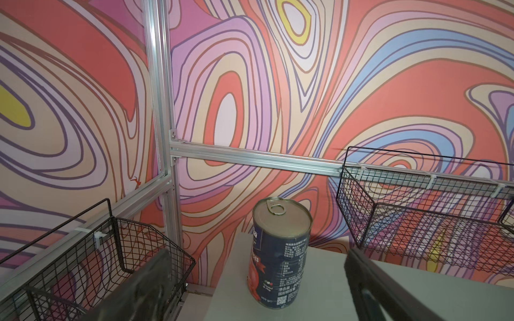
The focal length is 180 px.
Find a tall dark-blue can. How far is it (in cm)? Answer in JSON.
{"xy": [279, 255], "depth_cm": 19.8}
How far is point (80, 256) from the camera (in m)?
0.26
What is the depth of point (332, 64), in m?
0.40
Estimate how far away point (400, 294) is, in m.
0.06
